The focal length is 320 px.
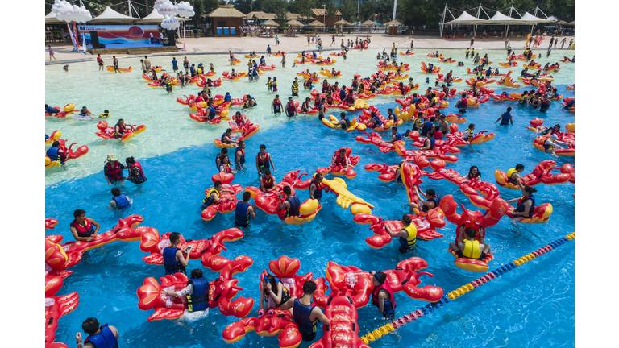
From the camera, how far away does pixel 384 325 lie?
19.0ft

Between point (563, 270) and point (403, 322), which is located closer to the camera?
point (403, 322)

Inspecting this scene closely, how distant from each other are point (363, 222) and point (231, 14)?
51.6 m

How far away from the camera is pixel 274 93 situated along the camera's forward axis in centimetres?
2261

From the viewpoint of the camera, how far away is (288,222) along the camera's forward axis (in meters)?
8.11

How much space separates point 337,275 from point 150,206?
6391mm

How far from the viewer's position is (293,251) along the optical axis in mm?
7680

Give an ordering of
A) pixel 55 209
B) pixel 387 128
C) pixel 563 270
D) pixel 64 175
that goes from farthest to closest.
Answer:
pixel 387 128 → pixel 64 175 → pixel 55 209 → pixel 563 270

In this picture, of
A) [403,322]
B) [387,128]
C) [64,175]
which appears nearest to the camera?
[403,322]

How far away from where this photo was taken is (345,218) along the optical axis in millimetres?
8984

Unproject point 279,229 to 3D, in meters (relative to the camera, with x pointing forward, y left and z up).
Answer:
(8.37, 0.80, -1.46)

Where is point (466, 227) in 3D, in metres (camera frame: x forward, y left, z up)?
(7.04, -3.48, -1.19)

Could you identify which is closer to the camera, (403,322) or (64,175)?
(403,322)

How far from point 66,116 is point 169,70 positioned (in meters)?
14.2

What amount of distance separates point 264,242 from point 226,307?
2482 mm

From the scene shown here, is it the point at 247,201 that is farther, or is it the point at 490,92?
the point at 490,92

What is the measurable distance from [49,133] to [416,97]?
1877cm

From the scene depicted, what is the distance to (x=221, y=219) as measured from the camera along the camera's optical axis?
880 centimetres

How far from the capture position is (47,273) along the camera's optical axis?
6.45 m

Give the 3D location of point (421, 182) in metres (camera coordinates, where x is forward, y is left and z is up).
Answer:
(9.87, -3.50, -0.26)

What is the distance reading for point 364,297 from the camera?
571 cm

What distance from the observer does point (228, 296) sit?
18.9 ft

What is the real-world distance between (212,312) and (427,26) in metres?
66.3
